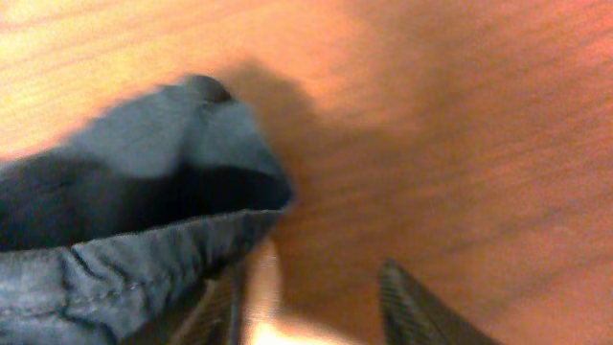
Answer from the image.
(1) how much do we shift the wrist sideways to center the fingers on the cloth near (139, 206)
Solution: 7.2 cm left
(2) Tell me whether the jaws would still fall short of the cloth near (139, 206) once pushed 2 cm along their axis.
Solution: yes
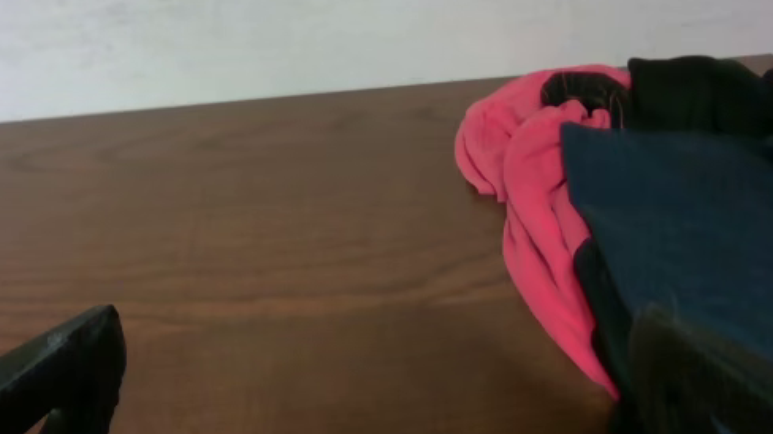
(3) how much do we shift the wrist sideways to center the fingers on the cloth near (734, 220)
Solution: 23.3 cm right
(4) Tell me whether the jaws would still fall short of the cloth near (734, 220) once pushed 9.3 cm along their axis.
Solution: yes
